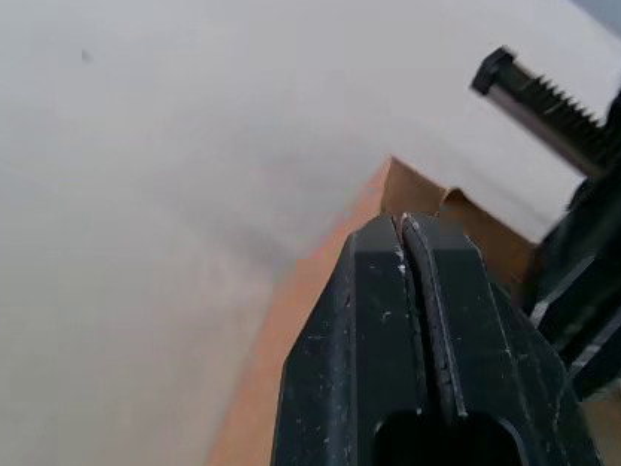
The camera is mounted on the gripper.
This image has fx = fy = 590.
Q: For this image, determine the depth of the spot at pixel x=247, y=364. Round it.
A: 16 cm
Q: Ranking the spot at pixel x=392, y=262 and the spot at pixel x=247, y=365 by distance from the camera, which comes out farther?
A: The spot at pixel x=247, y=365
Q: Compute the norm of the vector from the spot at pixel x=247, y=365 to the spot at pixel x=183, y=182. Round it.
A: 6 cm
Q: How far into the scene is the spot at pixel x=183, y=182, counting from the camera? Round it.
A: 18 cm
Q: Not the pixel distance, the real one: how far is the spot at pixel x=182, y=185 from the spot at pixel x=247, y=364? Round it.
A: 6 cm
